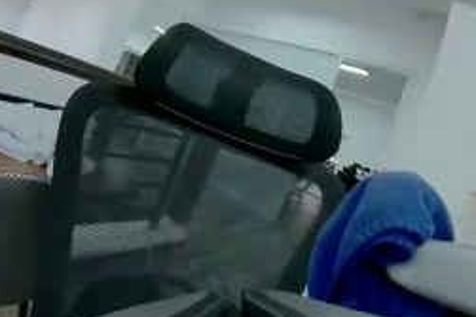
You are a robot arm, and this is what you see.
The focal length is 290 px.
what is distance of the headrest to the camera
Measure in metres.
0.453 m
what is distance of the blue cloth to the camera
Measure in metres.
0.123 m
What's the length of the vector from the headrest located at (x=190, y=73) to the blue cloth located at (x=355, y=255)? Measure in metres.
0.396 m
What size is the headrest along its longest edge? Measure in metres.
0.355 m
